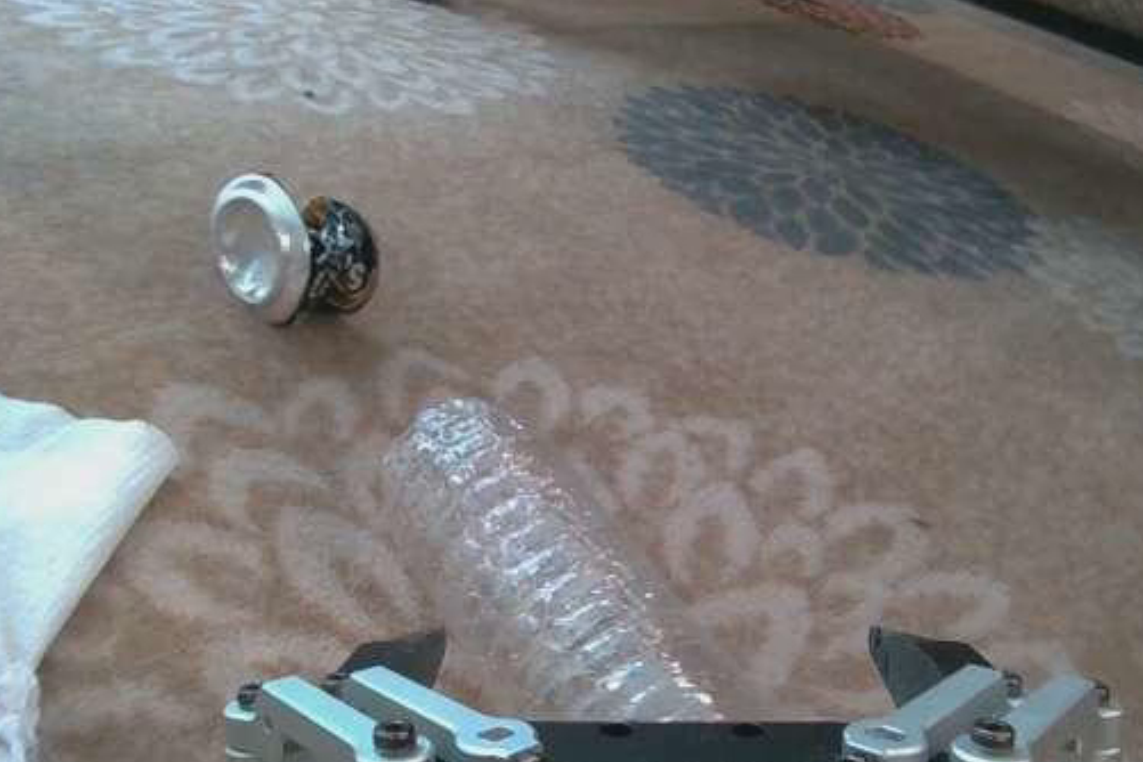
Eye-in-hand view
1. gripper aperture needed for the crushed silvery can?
approx. 7.9cm
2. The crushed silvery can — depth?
approx. 39.0cm
